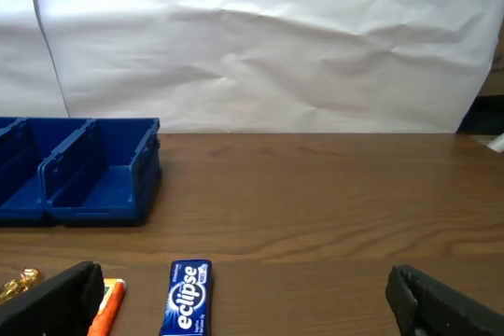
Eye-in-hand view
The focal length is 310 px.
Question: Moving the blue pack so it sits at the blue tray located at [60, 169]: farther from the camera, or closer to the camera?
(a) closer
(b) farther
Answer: b

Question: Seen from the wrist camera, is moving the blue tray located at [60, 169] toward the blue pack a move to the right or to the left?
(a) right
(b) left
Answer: a

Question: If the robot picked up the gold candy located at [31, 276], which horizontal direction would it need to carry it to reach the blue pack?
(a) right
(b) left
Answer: a

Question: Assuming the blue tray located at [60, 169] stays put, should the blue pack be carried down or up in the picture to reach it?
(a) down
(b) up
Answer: b

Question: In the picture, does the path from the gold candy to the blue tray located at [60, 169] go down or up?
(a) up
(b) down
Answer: a

